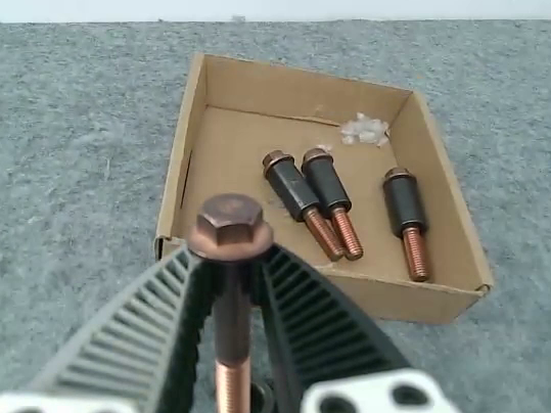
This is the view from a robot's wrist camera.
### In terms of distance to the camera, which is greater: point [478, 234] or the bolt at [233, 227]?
Farther: point [478, 234]

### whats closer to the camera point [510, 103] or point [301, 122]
Point [301, 122] is nearer.

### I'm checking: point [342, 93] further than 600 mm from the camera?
nope

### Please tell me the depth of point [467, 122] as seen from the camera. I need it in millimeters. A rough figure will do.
Close to 371 mm.

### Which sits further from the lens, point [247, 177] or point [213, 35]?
Point [213, 35] is the farther one.

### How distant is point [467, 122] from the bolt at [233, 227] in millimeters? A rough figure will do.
319 mm

